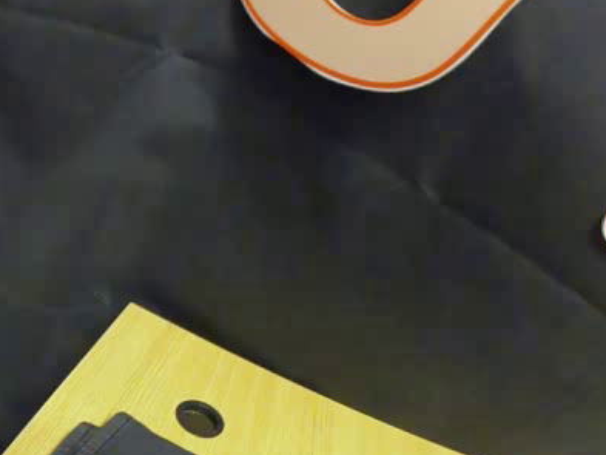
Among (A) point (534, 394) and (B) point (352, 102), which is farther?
(A) point (534, 394)

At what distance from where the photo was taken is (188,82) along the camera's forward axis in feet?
1.79

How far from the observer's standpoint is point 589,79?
0.43 metres

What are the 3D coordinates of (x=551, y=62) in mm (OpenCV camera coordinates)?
(255, -194, 433)

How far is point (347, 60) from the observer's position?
1.569 feet

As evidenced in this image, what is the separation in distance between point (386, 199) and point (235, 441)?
36.1cm

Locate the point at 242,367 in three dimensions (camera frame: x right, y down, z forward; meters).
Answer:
(-0.083, 0.224, 0.665)

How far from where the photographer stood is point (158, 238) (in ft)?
2.06

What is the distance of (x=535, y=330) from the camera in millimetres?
575

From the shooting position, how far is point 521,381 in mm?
612

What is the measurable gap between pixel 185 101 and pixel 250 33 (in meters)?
0.12

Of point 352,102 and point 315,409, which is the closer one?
point 352,102

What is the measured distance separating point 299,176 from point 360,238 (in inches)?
4.21

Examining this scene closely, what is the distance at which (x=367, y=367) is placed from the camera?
2.120 feet

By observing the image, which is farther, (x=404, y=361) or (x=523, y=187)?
(x=404, y=361)

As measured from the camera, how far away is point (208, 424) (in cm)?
52.7

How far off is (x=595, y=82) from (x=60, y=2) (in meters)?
0.59

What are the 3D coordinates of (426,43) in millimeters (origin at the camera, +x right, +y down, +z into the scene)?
(124, -204, 443)

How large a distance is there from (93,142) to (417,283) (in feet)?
1.47

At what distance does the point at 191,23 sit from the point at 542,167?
16.67 inches

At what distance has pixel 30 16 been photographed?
464mm
